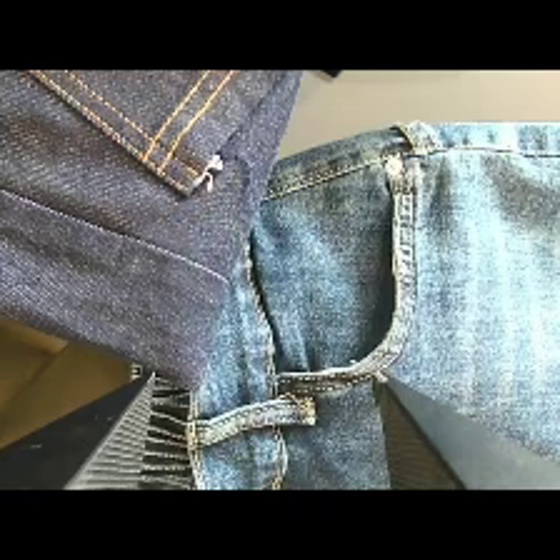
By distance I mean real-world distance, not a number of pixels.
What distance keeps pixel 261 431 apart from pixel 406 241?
10.0 centimetres

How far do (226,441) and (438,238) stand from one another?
124 millimetres

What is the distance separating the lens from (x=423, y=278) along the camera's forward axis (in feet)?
0.84

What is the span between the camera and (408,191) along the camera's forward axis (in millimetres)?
255

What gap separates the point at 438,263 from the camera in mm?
257

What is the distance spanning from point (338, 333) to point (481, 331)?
6.3cm

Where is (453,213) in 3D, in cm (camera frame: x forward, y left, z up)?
(26.0, -8.3, 3.3)

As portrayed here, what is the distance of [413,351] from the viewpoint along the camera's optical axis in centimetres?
25.1

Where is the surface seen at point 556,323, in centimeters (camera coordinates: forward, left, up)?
(26.9, -13.2, -1.5)

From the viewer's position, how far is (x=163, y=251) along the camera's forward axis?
0.688ft

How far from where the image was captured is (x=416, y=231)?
25.6 centimetres

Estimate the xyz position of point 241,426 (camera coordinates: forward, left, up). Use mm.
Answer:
(240, 8, -54)

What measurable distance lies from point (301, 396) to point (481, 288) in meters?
0.09

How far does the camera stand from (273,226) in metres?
0.25

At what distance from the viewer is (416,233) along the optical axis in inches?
10.08

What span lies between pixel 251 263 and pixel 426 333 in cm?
8.0

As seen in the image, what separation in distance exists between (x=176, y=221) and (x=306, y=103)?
4.26 inches

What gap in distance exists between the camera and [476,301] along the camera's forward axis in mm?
259
